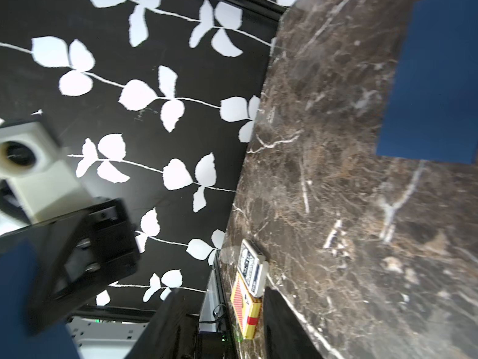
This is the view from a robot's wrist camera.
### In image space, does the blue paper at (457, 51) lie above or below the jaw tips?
above

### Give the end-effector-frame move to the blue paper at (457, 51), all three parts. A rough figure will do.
right 7 in / up 4 in / forward 4 in

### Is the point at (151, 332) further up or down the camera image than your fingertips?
down

